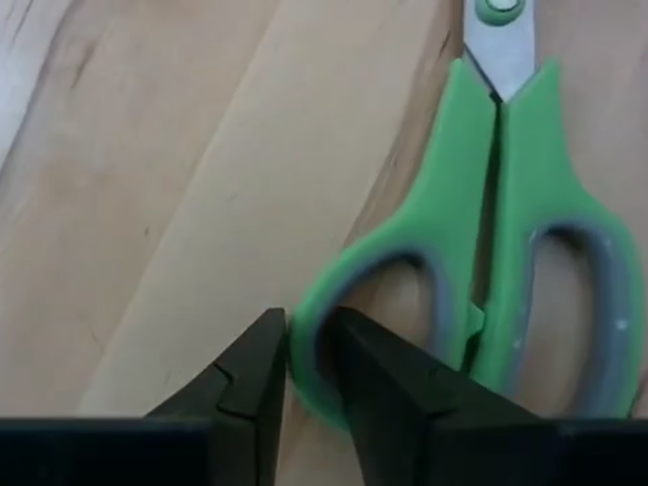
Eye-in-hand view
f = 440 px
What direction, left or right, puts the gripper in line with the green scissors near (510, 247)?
From what I can see, right.
